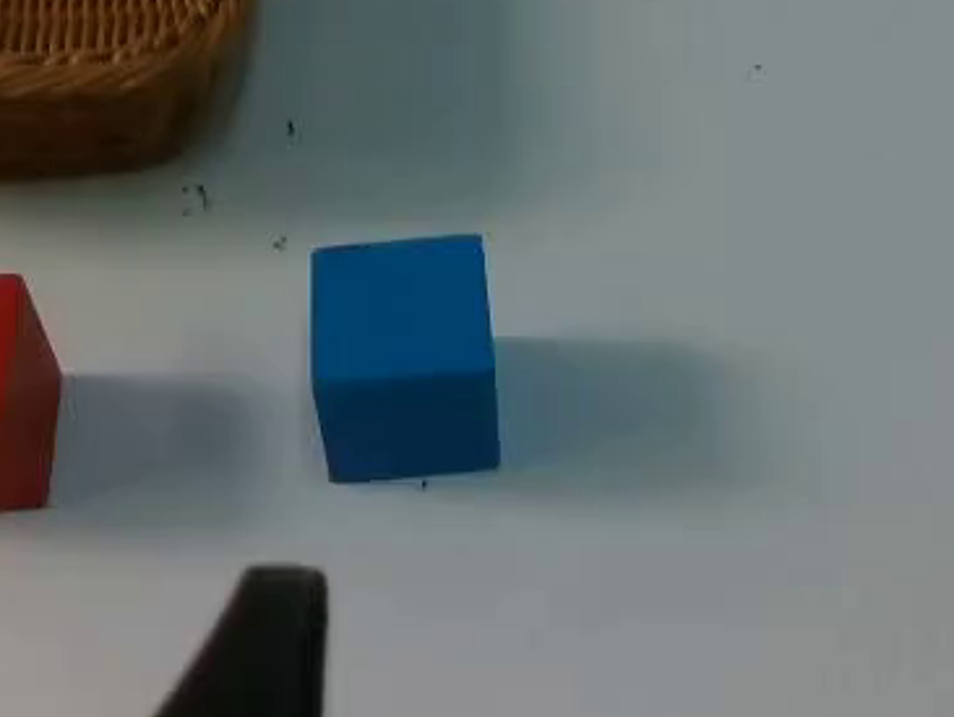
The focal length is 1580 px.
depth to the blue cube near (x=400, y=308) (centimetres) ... 44.1
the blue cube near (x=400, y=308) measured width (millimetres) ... 49
